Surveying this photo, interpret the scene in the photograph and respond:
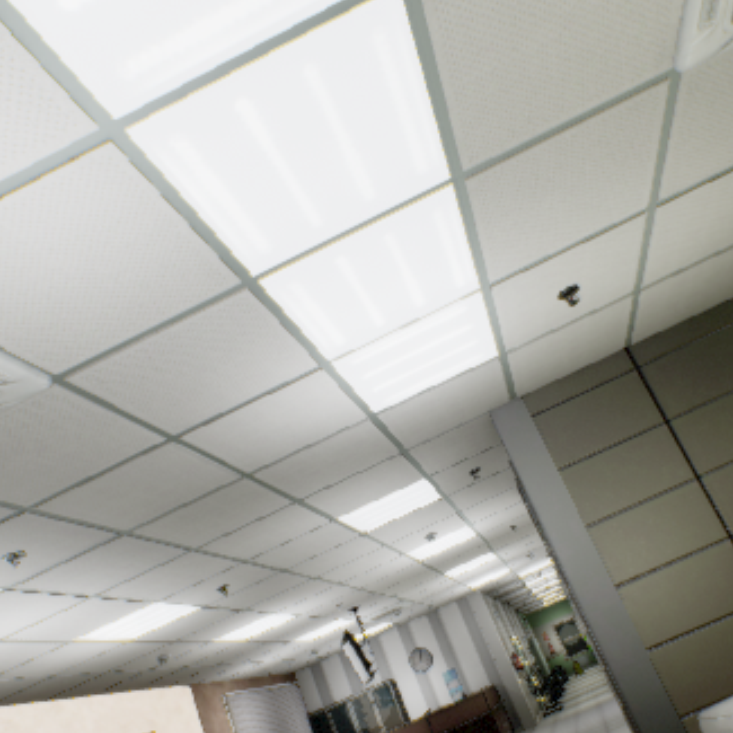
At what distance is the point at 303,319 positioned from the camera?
12.1ft

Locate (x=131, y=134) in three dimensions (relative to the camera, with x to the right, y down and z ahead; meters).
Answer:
(-0.72, -0.71, 2.45)

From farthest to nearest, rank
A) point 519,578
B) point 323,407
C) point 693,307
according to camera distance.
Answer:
point 519,578
point 693,307
point 323,407

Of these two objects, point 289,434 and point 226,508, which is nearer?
point 289,434

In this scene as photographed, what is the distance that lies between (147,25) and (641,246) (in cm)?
316

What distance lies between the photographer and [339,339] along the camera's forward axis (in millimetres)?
4001

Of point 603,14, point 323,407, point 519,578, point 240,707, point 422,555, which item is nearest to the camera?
point 603,14

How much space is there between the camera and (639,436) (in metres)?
5.49

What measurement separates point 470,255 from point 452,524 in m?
5.99

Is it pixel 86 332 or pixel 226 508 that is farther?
pixel 226 508

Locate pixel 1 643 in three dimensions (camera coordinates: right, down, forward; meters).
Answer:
(-3.26, 2.53, 6.48)

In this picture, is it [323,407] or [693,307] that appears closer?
[323,407]

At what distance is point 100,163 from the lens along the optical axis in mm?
2497

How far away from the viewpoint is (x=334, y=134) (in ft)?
8.99

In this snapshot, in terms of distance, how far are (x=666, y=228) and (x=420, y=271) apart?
5.33 ft

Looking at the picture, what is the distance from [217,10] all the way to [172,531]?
4.23 meters

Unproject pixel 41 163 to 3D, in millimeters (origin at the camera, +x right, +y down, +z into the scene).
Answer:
(-999, -608, 2440)

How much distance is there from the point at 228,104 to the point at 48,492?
9.20ft

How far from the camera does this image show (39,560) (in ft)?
16.9

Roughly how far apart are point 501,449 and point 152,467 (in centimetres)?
363

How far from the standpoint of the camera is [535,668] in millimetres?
22523

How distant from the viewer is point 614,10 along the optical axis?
2.70 meters

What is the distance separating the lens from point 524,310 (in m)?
4.51
